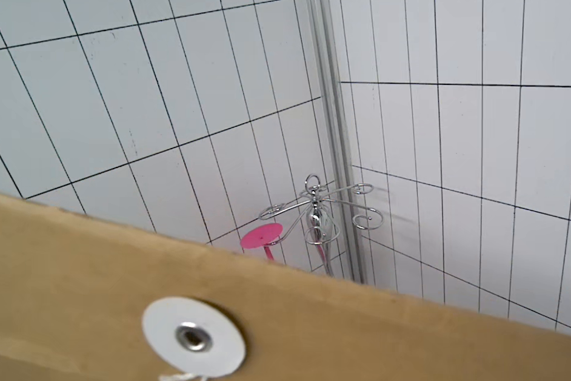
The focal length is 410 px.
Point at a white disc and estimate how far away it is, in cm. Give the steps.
Pixel: (197, 339)
Endpoints: (144, 312), (242, 361)
Span in the image = sqrt((242 - 144)**2 + (361 - 312)**2) = 110 px
Real span ~ 2.5 cm
Distance from the camera = focal length * real span / span in the image = 410 * 2.5 / 110 = 9.3 cm
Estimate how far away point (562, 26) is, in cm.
45.4
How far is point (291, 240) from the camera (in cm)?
84.8
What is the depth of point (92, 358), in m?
0.112
